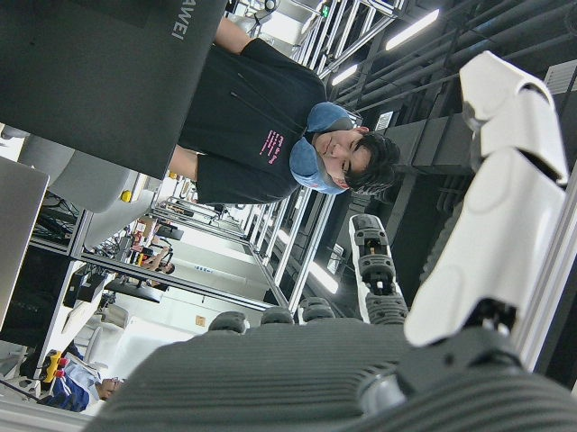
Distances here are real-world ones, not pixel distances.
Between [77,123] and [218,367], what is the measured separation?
2.171ft

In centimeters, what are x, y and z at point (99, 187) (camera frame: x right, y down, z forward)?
(-85.7, -14.2, 188.4)

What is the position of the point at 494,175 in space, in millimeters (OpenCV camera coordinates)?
(43, -9, 87)

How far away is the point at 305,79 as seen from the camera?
1.126m

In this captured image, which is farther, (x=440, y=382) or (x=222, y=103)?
(x=222, y=103)

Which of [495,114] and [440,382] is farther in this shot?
[495,114]

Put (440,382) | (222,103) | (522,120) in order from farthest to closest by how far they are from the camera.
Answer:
(222,103)
(522,120)
(440,382)

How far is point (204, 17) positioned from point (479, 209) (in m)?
0.662

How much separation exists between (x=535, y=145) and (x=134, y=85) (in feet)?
2.138

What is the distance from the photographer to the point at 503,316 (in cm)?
7.5

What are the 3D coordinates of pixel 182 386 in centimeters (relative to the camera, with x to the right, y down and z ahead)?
(-2.0, 3.2, 7.9)

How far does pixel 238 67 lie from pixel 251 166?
0.837 feet

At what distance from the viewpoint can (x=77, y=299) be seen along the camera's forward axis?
2165 millimetres

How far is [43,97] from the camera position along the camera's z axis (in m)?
0.635

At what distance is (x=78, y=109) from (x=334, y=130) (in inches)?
25.64

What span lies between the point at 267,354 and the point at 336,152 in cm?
102.8

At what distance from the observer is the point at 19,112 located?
636 millimetres

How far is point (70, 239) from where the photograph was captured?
2.068 meters

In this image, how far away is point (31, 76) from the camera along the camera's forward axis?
2.069 feet

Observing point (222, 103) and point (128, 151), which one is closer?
point (128, 151)

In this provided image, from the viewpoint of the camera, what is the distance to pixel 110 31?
0.629 m

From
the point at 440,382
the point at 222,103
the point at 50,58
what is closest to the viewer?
the point at 440,382

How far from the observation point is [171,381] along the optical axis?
0.080 m
